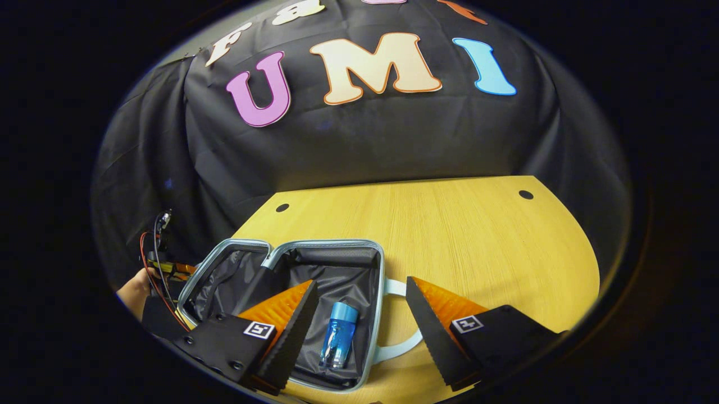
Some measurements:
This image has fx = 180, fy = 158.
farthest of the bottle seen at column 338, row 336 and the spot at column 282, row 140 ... spot at column 282, row 140
